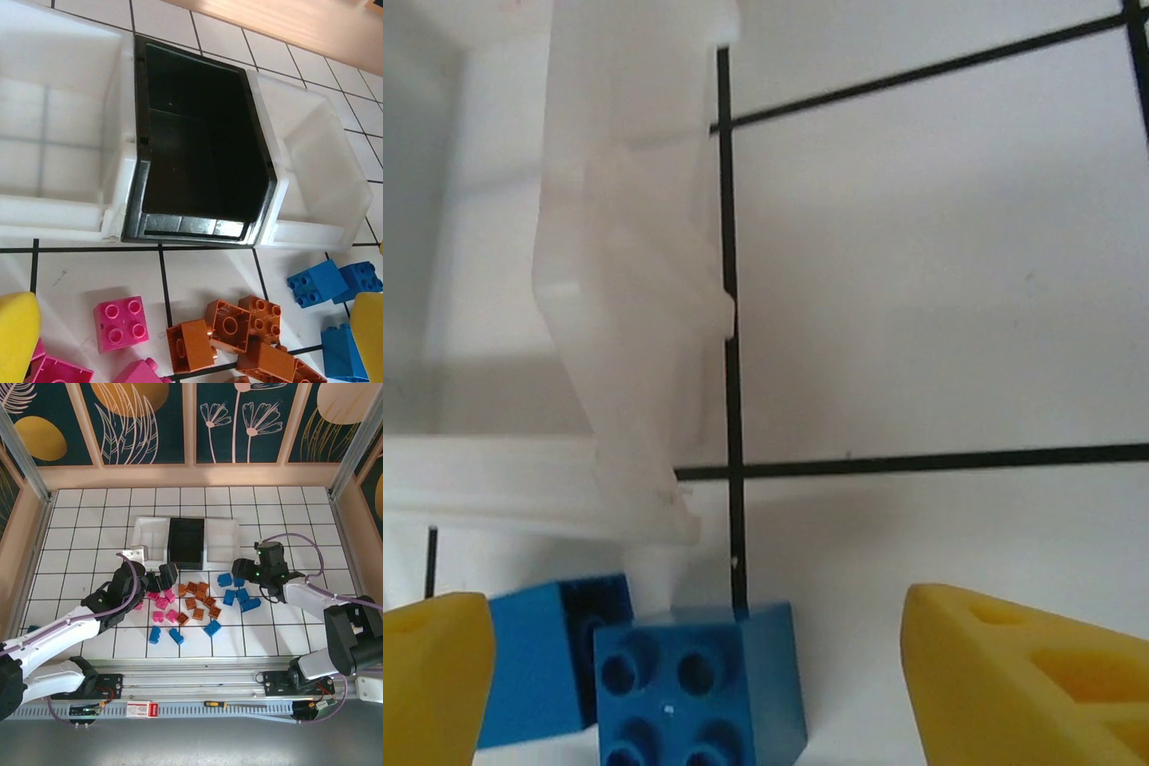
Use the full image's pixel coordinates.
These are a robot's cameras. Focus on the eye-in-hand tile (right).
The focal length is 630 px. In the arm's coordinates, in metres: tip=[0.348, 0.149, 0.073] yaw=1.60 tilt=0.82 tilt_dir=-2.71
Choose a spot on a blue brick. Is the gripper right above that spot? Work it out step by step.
Blue brick: pixel (695, 678)
Going straight down, the gripper lands at: (775, 604)
Gap right in the picture ~ -0.011 m
Gap up in the picture ~ -0.013 m
Picture right, in the arm's axes = (cos(yaw), sin(yaw)) = (cos(1.60), sin(1.60)) = (-0.029, 1.000)
Picture up, in the arm's axes = (-sin(yaw), cos(yaw)) = (-1.000, -0.029)
Move = gap right * picture right + gap up * picture up = -0.011 * (-0.029, 1.000) + (-0.013) * (-1.000, -0.029) = (0.013, -0.011) m
Goal = tip + move = (0.348, 0.149) + (0.013, -0.011) = (0.361, 0.138) m
Length of the move = sqrt(0.013**2 + (-0.011)**2) = 0.017 m
Lined up (within 0.02 m)? 0.017 < 0.02, so yes
